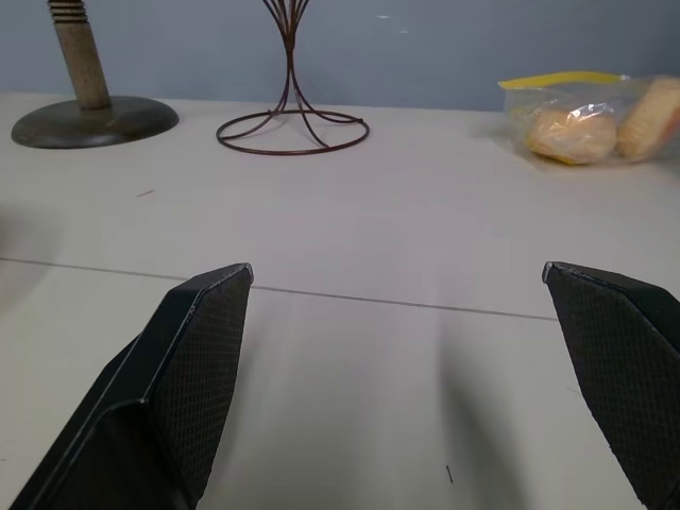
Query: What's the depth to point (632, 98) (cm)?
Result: 36.5 centimetres
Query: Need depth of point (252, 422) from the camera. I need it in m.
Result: 0.149 metres
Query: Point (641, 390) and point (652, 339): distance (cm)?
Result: 0.9 centimetres
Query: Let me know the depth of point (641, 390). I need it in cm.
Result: 6.8 centimetres
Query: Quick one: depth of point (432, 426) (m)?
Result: 0.150 metres
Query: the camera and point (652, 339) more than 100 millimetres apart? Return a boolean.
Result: false
